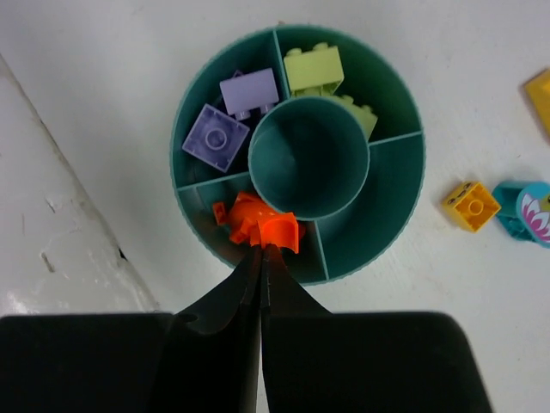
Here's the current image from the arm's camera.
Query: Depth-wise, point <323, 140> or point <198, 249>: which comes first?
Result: Point <323, 140>
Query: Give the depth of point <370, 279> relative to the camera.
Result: ~0.306 m
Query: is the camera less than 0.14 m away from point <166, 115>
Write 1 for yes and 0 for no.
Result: 0
